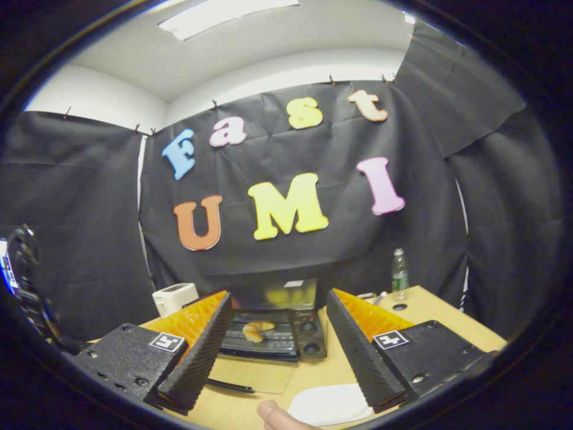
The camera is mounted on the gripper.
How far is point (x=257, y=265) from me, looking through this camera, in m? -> 0.857 metres.
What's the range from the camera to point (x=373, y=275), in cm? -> About 74.8 centimetres.
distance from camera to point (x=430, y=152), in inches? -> The depth is 29.4 inches.
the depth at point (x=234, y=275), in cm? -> Maybe 85.7 centimetres.
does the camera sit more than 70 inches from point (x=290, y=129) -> Nope.
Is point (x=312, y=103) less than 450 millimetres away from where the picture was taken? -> Nope.
